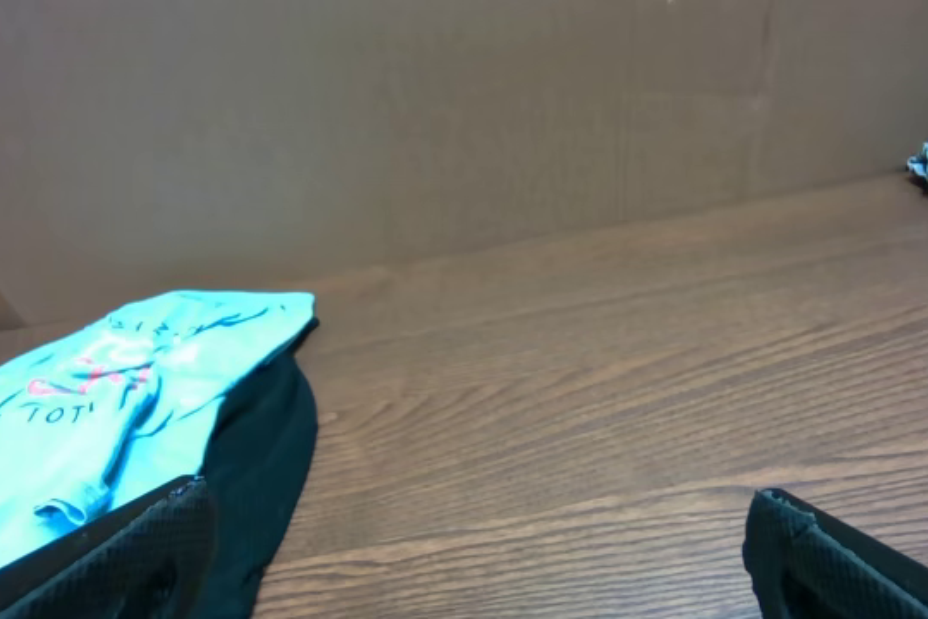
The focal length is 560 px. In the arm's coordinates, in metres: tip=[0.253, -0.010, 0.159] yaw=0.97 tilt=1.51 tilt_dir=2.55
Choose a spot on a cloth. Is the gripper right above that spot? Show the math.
Cloth: pixel (79, 427)
Going straight down, the gripper lands: below the picture
Offset right in the picture ≈ -0.304 m
Offset up in the picture ≈ 0.227 m
Picture right, in the arm's axes = (cos(yaw), sin(yaw)) = (cos(0.97), sin(0.97)) = (0.565, 0.825)
Picture up, in the arm's axes = (-sin(yaw), cos(yaw)) = (-0.825, 0.565)
Move = offset right * picture right + offset up * picture up = -0.304 * (0.565, 0.825) + 0.227 * (-0.825, 0.565) = (-0.359, -0.123) m
New position = tip + move = (0.253, -0.010) + (-0.359, -0.123) = (-0.106, -0.133) m
Length of the move = sqrt((-0.359)^2 + (-0.123)^2) = 0.379 m
Lined up (within 0.02 m)? 0.379 >= 0.02, so no
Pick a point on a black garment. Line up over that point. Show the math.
Black garment: pixel (260, 453)
Going straight down, the gripper lands: below the picture
Offset right in the picture ≈ -0.168 m
Offset up in the picture ≈ 0.203 m
Picture right, in the arm's axes = (cos(yaw), sin(yaw)) = (cos(0.97), sin(0.97)) = (0.565, 0.825)
Picture up, in the arm's axes = (-sin(yaw), cos(yaw)) = (-0.825, 0.565)
Move = offset right * picture right + offset up * picture up = -0.168 * (0.565, 0.825) + 0.203 * (-0.825, 0.565) = (-0.262, -0.024) m
New position = tip + move = (0.253, -0.010) + (-0.262, -0.024) = (-0.009, -0.034) m
Length of the move = sqrt((-0.262)^2 + (-0.024)^2) = 0.263 m
Lined up already (within 0.02 m)? 0.263 >= 0.02, so no
